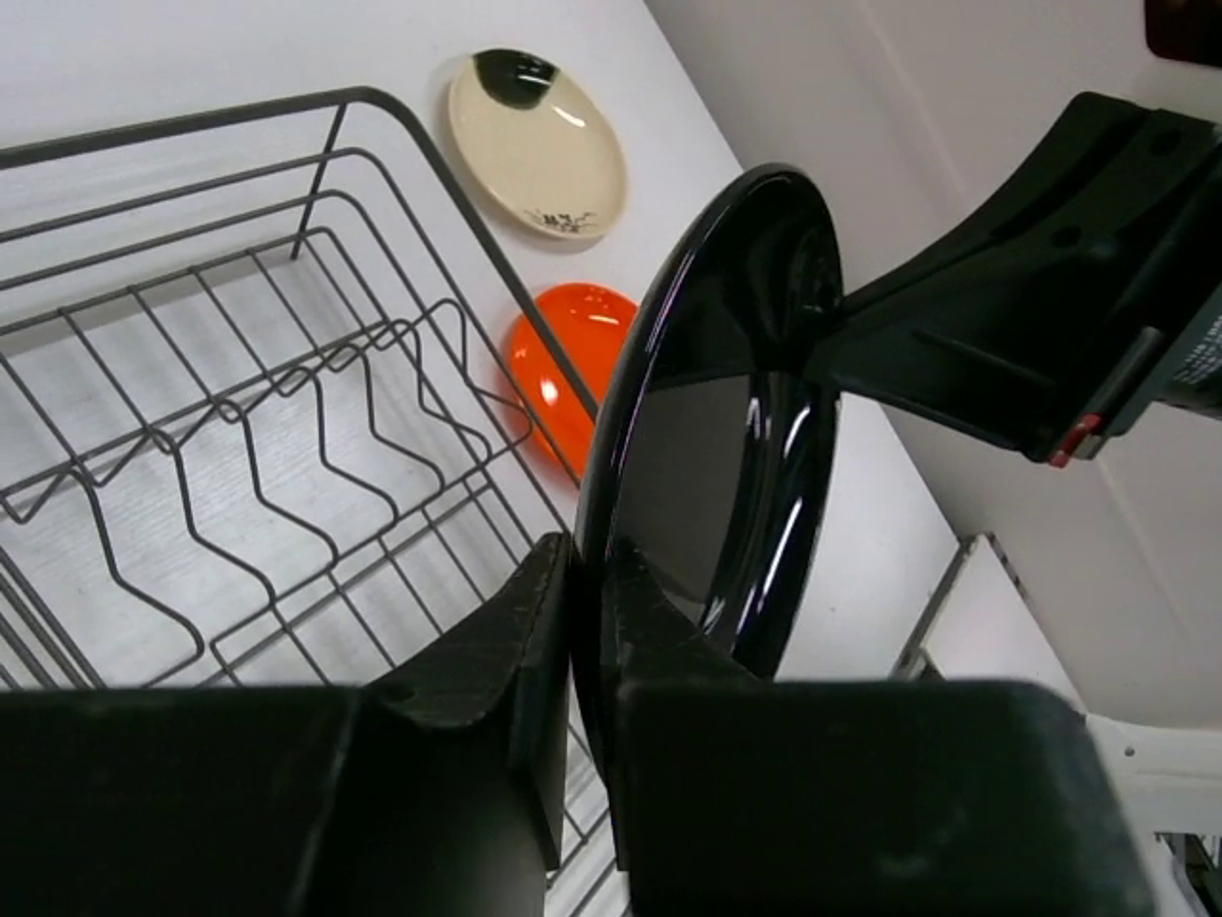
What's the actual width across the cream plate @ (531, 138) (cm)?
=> 14.7
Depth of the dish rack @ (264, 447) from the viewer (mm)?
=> 382
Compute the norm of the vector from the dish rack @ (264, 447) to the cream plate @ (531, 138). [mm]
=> 310
